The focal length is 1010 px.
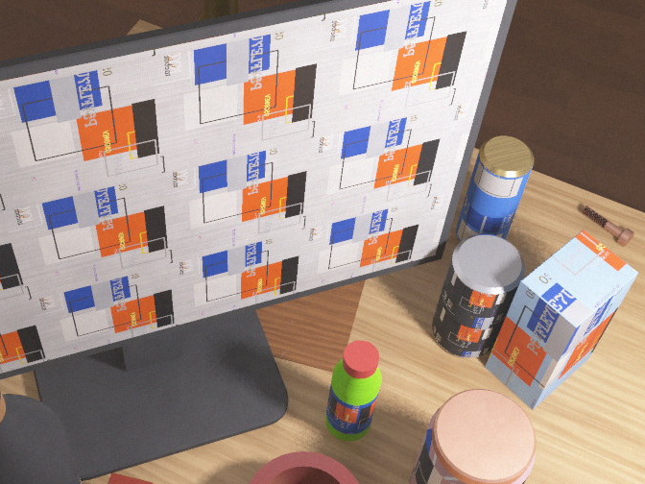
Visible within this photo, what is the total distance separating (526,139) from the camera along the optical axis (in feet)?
6.95

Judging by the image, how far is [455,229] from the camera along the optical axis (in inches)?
42.83

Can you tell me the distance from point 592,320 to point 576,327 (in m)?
0.04

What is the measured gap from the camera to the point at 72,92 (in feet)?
2.07

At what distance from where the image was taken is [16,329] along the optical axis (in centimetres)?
81.1

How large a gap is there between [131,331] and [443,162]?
0.30 meters

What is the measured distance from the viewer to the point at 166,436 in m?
0.91

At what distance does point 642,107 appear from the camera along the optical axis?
220.0cm

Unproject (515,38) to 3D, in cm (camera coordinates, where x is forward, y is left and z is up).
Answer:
(230.0, -43.6, 45.8)

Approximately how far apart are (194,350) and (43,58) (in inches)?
16.63

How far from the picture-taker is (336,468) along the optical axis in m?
0.87

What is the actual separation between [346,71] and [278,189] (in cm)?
12.3

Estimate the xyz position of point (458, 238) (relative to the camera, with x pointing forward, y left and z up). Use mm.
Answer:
(1074, -143, 4)

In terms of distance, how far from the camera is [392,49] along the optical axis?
70.8 cm

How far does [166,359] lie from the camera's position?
3.133ft

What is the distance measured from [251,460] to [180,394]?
0.09 metres

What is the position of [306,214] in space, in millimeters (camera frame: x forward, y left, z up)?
(830, 13, 22)

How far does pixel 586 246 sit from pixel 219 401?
36.0 cm
